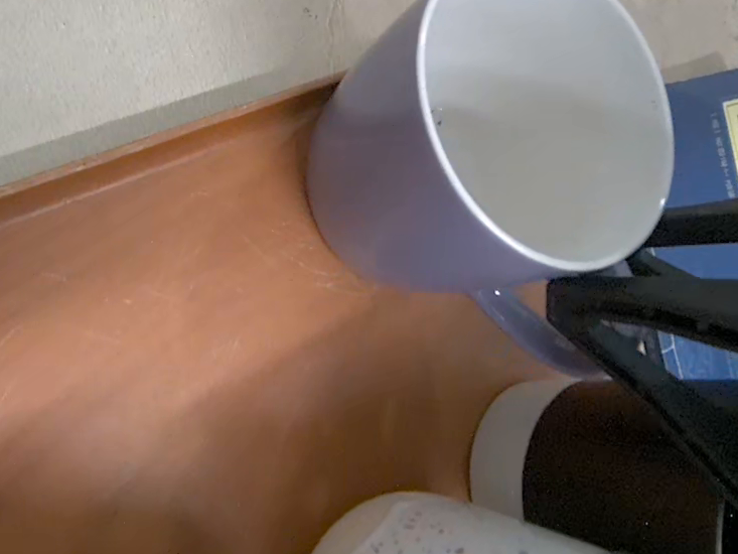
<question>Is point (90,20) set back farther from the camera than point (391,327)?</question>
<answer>nope</answer>
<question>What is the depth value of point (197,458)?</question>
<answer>8.7 in.</answer>
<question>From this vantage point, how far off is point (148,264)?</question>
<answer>Looks like 8.4 in.</answer>
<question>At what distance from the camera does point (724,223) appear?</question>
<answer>It's about 8.0 in away.</answer>
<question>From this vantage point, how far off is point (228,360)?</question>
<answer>I'd say 9.0 in.</answer>
